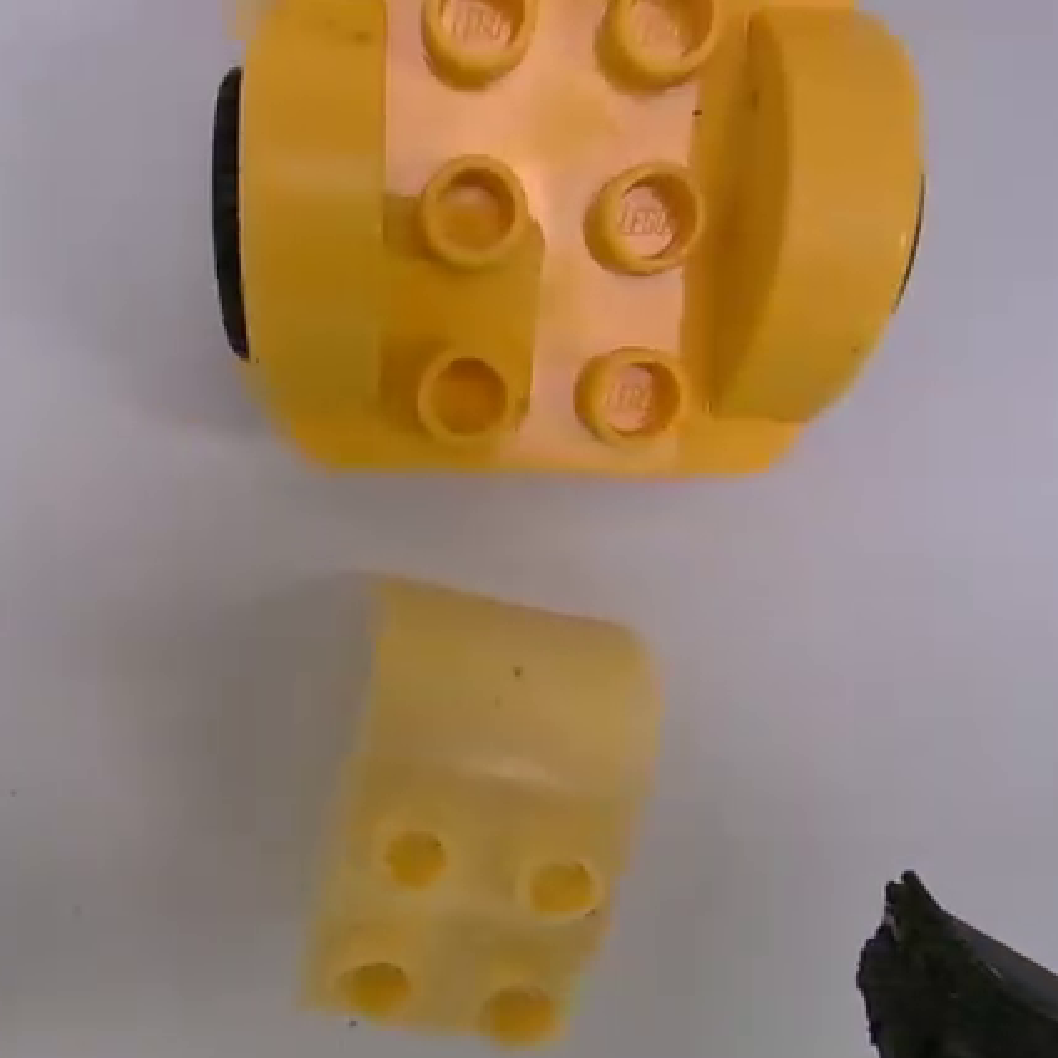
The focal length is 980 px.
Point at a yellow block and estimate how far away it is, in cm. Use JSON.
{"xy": [486, 807], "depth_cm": 9.9}
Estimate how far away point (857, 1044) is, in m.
0.139
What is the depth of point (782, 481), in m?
0.115
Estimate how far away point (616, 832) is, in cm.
10.0
